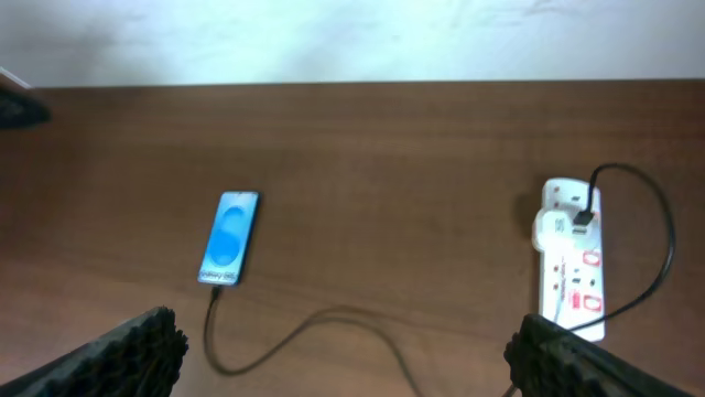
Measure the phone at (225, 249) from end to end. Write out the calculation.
Real size ≈ 15.6 cm
Endpoints: (218, 283), (239, 192)
Size in pixels = √((239 - 218)² + (283 - 192)²) = 93 px
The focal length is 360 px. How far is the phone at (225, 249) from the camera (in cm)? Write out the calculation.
Depth = focal length × real size / size in pixels = 360 × 15.6 / 93 = 60.4 cm
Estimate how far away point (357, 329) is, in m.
0.491
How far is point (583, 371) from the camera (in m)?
0.069
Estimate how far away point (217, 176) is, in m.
0.662
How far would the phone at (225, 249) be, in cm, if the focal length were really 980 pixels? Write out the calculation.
Depth = focal length × real size / size in pixels = 980 × 15.6 / 93 = 164.4 cm
